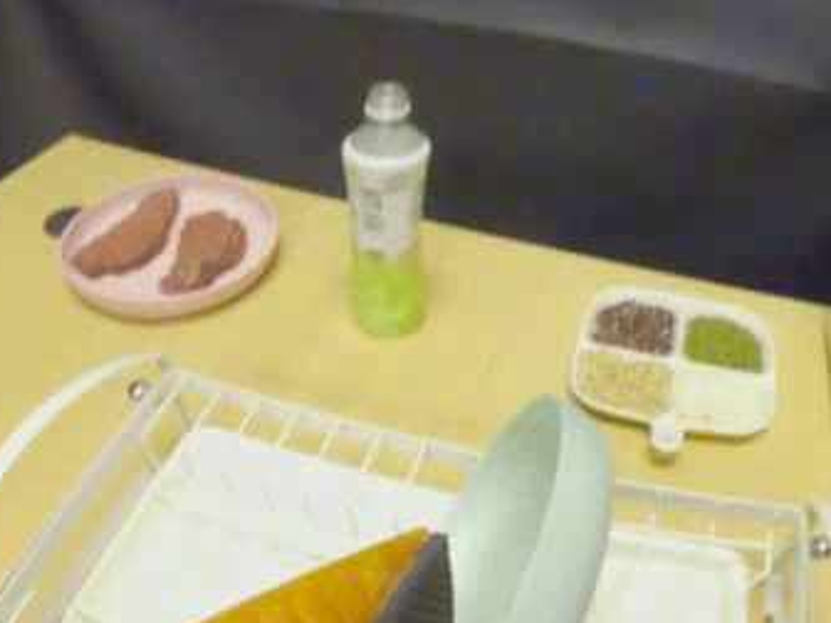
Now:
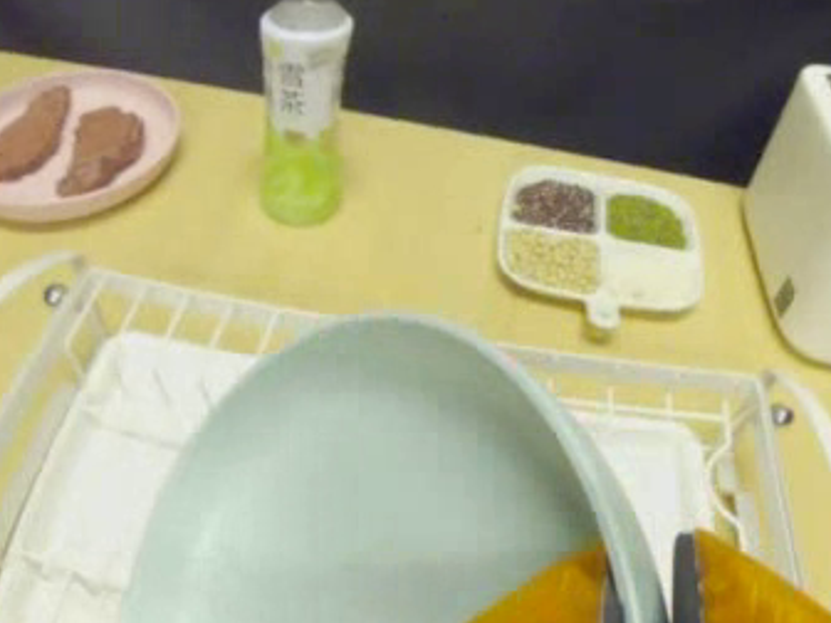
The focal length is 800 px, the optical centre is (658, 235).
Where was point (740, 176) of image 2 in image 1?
[826, 298]
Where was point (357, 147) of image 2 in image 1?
[445, 262]
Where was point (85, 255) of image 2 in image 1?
[171, 356]
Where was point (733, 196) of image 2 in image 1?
[818, 318]
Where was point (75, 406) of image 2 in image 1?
[146, 490]
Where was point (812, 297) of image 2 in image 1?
out of view
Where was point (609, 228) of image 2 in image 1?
[685, 351]
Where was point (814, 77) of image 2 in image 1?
out of view
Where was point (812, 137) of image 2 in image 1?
out of view
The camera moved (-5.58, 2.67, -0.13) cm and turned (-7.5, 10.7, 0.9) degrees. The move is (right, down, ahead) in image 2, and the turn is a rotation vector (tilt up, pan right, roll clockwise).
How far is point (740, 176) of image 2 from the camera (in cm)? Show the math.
Same point in image 1: (826, 298)
Lens distortion: too large to triangulate
Depth ≈ 86.1 cm
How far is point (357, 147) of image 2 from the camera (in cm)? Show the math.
Same point in image 1: (445, 262)
Lens distortion: too large to triangulate
Depth ≈ 68.1 cm
